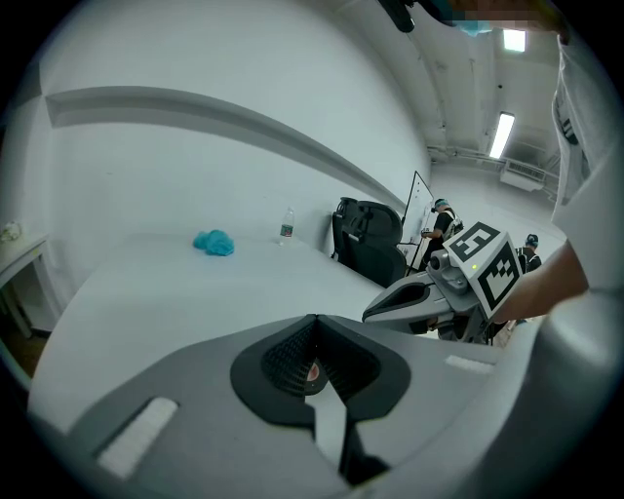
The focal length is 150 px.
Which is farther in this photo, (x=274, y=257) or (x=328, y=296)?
(x=274, y=257)

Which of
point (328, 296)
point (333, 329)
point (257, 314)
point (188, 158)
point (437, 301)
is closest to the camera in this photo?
point (333, 329)

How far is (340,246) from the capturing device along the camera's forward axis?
135.1cm

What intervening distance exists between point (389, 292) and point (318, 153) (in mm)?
1260

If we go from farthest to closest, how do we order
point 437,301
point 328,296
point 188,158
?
point 188,158
point 328,296
point 437,301

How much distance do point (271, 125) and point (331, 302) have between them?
106.4cm

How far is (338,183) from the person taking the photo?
1379 mm

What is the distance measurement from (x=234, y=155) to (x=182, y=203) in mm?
419

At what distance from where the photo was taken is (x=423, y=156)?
248.5 centimetres

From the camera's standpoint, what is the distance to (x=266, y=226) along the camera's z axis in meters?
1.060

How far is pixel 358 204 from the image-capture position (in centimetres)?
73.5

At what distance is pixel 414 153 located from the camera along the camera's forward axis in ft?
6.957

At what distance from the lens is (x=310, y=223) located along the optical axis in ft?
4.353

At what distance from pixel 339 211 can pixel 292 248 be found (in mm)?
620

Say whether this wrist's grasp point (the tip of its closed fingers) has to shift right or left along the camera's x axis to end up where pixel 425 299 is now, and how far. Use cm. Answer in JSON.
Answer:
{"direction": "right", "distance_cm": 11.7}

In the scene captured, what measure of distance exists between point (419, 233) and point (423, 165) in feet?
5.806

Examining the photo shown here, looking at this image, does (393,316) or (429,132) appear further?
(429,132)

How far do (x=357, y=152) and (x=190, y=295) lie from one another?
5.140ft

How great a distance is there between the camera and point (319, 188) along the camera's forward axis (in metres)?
1.254

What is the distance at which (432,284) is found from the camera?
0.156m

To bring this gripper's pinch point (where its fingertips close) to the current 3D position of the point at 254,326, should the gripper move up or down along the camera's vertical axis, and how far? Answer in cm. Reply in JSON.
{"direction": "down", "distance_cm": 11.5}

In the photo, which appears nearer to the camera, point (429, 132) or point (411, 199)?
point (411, 199)

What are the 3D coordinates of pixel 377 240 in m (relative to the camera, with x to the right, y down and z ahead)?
(0.267, -0.030, 0.586)

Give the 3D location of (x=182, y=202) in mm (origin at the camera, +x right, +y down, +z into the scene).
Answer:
(-747, -258, 657)

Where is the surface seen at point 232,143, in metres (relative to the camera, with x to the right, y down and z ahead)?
(-0.494, -0.632, 0.719)

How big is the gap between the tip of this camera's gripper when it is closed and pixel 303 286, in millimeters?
387

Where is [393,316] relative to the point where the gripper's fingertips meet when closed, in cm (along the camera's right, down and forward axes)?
(8.1, 2.4, 3.5)
